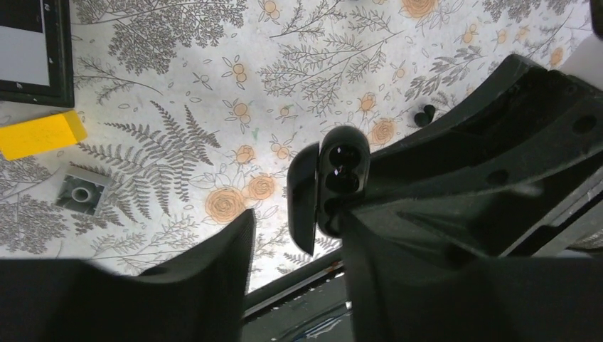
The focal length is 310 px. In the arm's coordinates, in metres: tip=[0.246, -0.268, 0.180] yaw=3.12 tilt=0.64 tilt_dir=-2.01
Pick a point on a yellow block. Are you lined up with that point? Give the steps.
Yellow block: at (38, 135)
Where the gripper would land if lowered vertically: (298, 212)
Gap right in the picture ≈ -0.164 m
Gap up in the picture ≈ 0.021 m
Picture right, in the arm's axes = (cos(yaw), sin(yaw)) = (cos(3.12), sin(3.12)) = (-1.000, 0.022)
Picture up, in the arm's axes = (-sin(yaw), cos(yaw)) = (-0.022, -1.000)
Move = gap right × picture right + gap up × picture up = -0.164 × (-1.000, 0.022) + 0.021 × (-0.022, -1.000) = (0.164, -0.025) m
Target = tip + move = (0.246, -0.268) + (0.164, -0.025) = (0.410, -0.293) m
Length of the move = √(0.164² + (-0.025)²) = 0.166 m
Lined up (within 0.02 m)? 0.166 ≥ 0.02, so no
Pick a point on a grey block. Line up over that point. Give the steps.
Grey block: at (84, 187)
Where the gripper would land if lowered vertically: (298, 212)
Gap right in the picture ≈ -0.143 m
Gap up in the picture ≈ -0.024 m, ignoring height (the point only appears above the landing spot because of the viewpoint)
Picture right, in the arm's axes = (cos(yaw), sin(yaw)) = (cos(3.12), sin(3.12)) = (-1.000, 0.022)
Picture up, in the arm's axes = (-sin(yaw), cos(yaw)) = (-0.022, -1.000)
Move = gap right × picture right + gap up × picture up = -0.143 × (-1.000, 0.022) + (-0.024) × (-0.022, -1.000) = (0.144, 0.021) m
Target = tip + move = (0.246, -0.268) + (0.144, 0.021) = (0.390, -0.247) m
Length of the move = √(0.144² + 0.021²) = 0.146 m
Lined up to begin with (within 0.02 m)? 0.146 ≥ 0.02, so no
